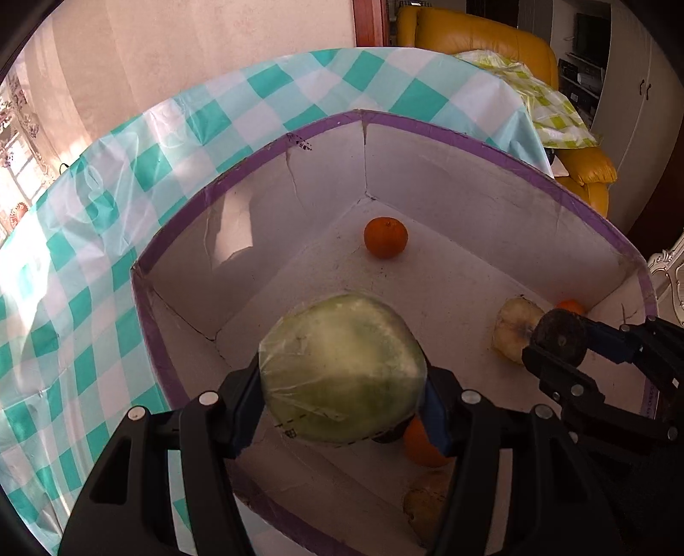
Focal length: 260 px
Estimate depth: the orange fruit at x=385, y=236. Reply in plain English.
Relative to the camera, the orange fruit at x=385, y=236 sits at a depth of 0.232 metres.
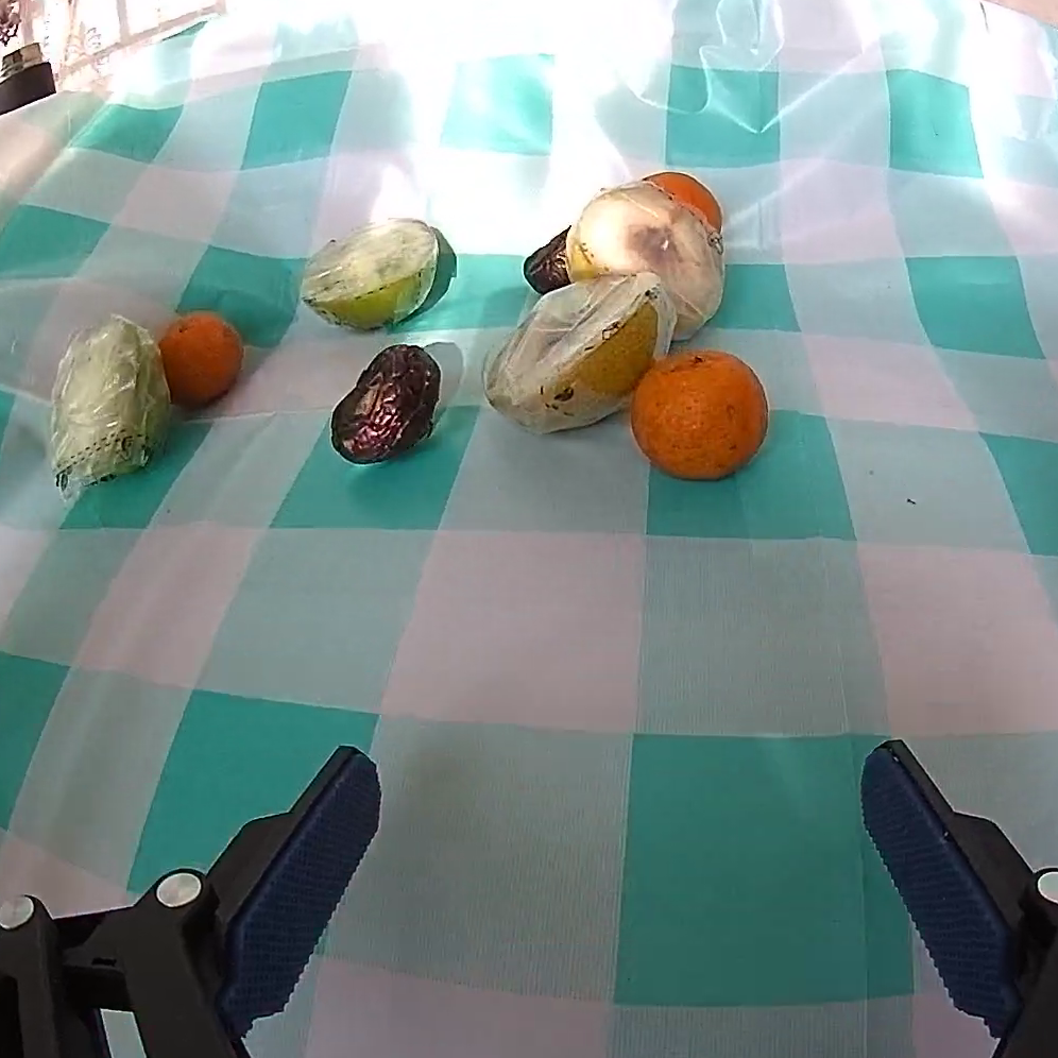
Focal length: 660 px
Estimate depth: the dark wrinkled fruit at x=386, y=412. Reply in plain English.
Relative to the camera, the dark wrinkled fruit at x=386, y=412 sits at a depth of 0.177 metres.
